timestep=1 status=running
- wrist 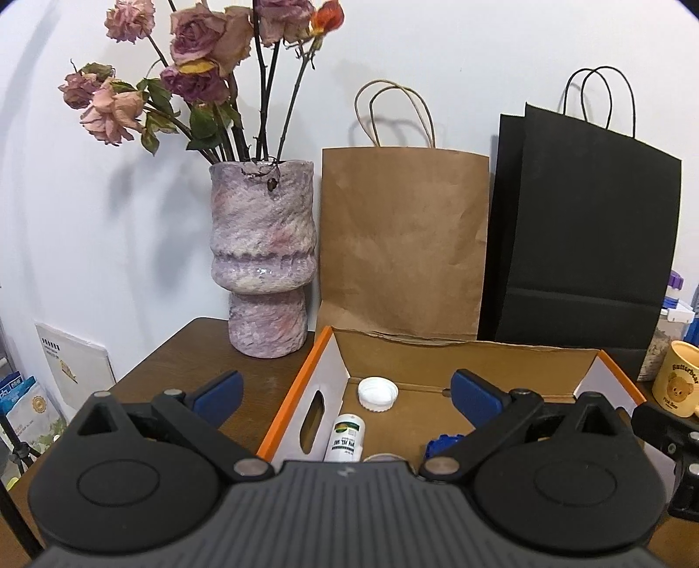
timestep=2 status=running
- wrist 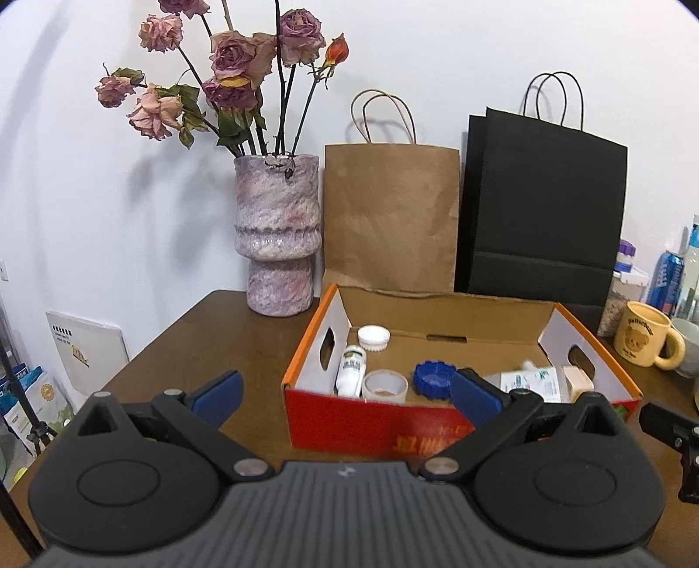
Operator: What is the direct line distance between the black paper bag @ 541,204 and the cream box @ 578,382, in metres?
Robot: 0.246
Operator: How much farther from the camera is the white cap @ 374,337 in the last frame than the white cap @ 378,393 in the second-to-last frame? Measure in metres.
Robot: 0.094
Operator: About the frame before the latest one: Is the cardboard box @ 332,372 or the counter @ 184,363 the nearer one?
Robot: cardboard box
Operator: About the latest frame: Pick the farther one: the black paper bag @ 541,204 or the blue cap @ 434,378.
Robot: black paper bag
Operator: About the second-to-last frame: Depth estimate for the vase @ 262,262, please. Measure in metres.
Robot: 0.351
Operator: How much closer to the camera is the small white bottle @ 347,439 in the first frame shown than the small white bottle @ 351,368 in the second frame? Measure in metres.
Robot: 0.085
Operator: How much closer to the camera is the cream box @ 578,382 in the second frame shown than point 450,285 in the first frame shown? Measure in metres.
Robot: 0.092
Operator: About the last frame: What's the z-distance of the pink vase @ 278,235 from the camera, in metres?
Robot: 0.441
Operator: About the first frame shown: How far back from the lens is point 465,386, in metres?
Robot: 0.122
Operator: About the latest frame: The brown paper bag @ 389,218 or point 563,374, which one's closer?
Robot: point 563,374
